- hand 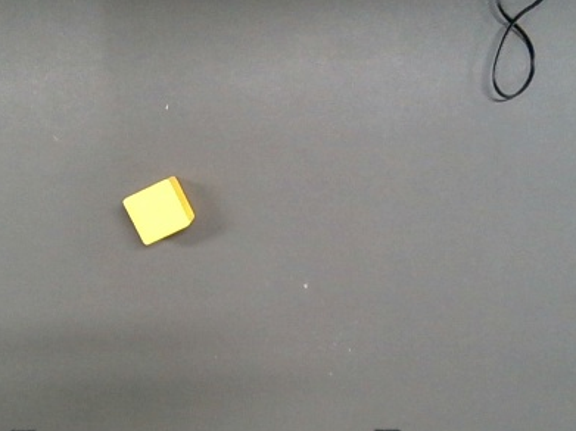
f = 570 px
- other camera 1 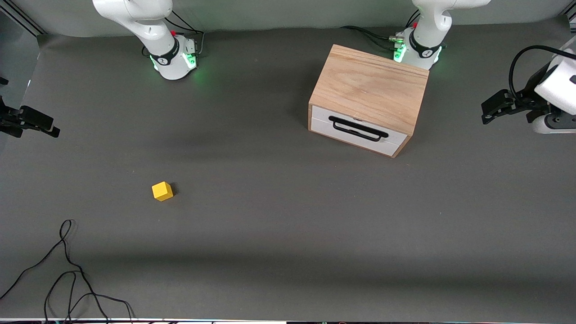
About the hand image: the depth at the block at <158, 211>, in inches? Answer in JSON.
{"result_in": 21.8}
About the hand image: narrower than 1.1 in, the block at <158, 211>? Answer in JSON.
{"result": false}
